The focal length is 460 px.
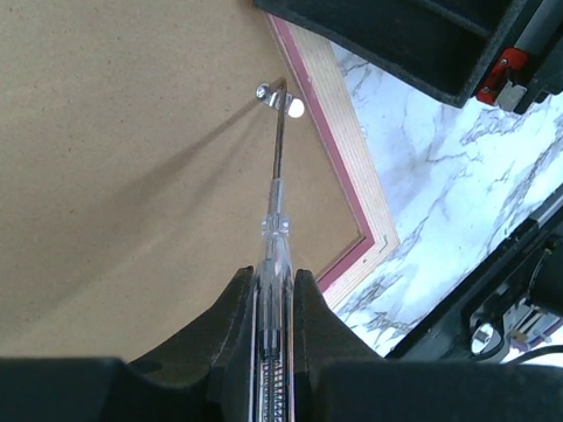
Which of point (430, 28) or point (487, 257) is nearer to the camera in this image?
point (430, 28)

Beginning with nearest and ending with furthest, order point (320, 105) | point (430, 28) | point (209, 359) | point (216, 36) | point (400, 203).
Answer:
point (209, 359) < point (430, 28) < point (216, 36) < point (320, 105) < point (400, 203)

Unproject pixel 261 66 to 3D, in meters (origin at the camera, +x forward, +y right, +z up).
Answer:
(0.180, -0.008, 0.056)

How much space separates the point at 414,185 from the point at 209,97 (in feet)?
0.490

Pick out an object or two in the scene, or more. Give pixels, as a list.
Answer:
- clear-handled screwdriver [271,344]

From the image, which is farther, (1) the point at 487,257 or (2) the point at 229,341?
(1) the point at 487,257

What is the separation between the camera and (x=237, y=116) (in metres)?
0.181

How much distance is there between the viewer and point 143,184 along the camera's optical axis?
16.9 centimetres

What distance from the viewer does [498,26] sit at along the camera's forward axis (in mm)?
127

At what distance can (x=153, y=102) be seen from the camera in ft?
0.530

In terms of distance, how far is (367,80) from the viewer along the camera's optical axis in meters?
0.226

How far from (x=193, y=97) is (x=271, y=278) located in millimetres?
76

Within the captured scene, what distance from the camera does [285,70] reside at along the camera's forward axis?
0.612 feet

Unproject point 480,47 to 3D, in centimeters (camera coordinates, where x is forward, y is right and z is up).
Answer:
(13.7, 6.0, 5.0)

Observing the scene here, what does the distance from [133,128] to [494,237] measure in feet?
0.965

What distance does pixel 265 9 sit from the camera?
16.2cm

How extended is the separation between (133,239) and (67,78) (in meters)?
0.061

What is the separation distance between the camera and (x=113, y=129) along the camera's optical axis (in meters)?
0.157
